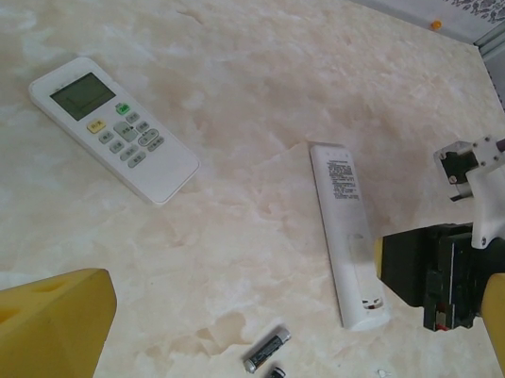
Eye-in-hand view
When the grey-capped battery @ <276, 342> is spotted before the white remote control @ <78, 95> during a straight side-to-side glance across the photo, toward which side, right or left, is the glance moving? Left
To reach the white remote control from the image centre, should the gripper move towards or away from the image's right edge? Away from
Tearing strips off a print of this image starting at its top, which of the grey-capped battery @ <276, 342> or the white remote control is torn away first? The white remote control
